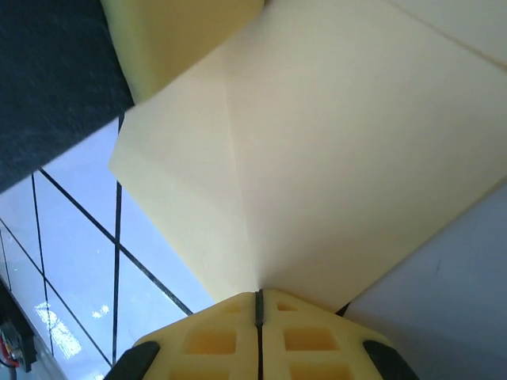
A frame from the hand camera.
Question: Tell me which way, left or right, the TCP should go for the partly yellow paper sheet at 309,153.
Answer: Right.

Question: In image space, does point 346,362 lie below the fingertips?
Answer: Yes.

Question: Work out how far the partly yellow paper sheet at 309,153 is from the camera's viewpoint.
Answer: 7.3 cm.

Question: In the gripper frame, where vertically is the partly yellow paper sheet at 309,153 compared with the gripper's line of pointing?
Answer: Up: 4.8 cm.

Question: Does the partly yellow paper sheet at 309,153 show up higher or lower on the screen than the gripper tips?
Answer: Higher.

